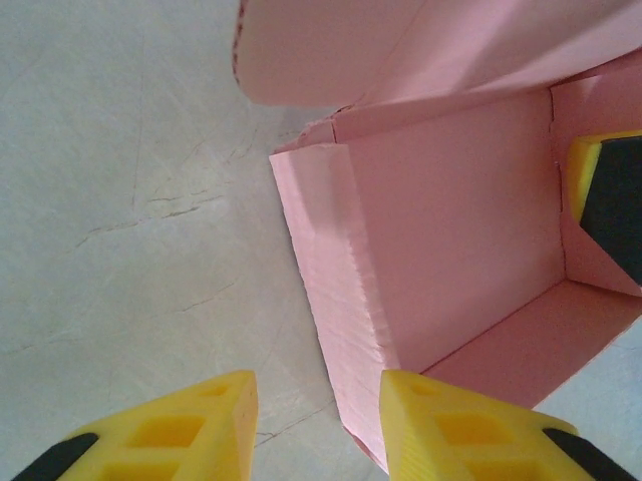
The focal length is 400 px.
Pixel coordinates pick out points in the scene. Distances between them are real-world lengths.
[request] Measure the spot at (522, 104) to the spot at (271, 433), straight line. Use a full sentence.
[reply] The straight-line distance between the spot at (522, 104) and the spot at (271, 433) is 0.17 metres.
[request] how far away is the spot at (357, 331) from the spot at (640, 134)
Use a full sentence.
[reply] A straight line from the spot at (640, 134) to the spot at (357, 331) would be 0.14 metres long.
[request] Work out which of the spot at (271, 433) and the spot at (357, 331) is closer to the camera. Use a full sentence.
[reply] Of the spot at (271, 433) and the spot at (357, 331), the one in front from the camera's view is the spot at (357, 331).
[request] What's the z-distance of the spot at (522, 104) from the camera? Use a full sentence.
[reply] Relative to the camera, the spot at (522, 104) sits at a depth of 0.18 metres.
[request] Judge whether the spot at (256, 264) lies more than 0.06 metres away from the camera.
[reply] Yes.
